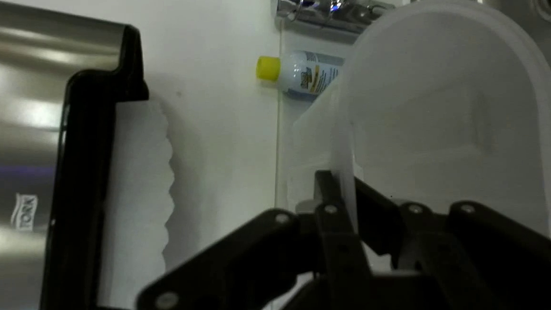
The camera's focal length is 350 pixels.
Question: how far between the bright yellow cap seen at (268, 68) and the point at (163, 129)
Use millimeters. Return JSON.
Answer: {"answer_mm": 215}

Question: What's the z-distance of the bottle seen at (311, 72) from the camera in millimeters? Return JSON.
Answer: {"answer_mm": 483}

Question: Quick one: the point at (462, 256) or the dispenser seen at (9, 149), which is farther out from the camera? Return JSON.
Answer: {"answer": "dispenser seen at (9, 149)"}

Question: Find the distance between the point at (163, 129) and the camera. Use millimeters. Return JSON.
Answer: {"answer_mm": 314}

